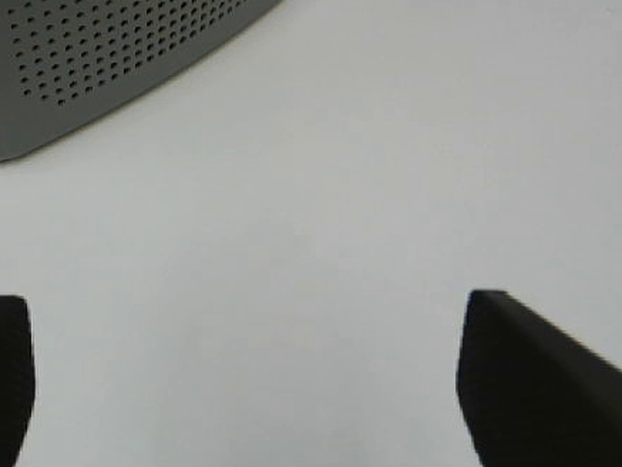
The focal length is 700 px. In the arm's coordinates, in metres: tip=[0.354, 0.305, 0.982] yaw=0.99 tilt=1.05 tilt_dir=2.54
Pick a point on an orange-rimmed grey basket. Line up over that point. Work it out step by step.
Orange-rimmed grey basket: pixel (6, 7)
Spot straight below the gripper: below the image
Offset right in the image: about -0.120 m
Offset up in the image: about 0.250 m
Image right, in the arm's axes = (cos(yaw), sin(yaw)) = (cos(0.99), sin(0.99)) = (0.549, 0.836)
Image up, in the arm's axes = (-sin(yaw), cos(yaw)) = (-0.836, 0.549)
Move = offset right * image right + offset up * image up = -0.120 * (0.549, 0.836) + 0.250 * (-0.836, 0.549) = (-0.275, 0.037) m
Goal = tip + move = (0.354, 0.305) + (-0.275, 0.037) = (0.079, 0.342) m
Length of the move = sqrt((-0.275)^2 + 0.037^2) = 0.277 m
Already lined up (within 0.02 m)? 0.277 >= 0.02, so no
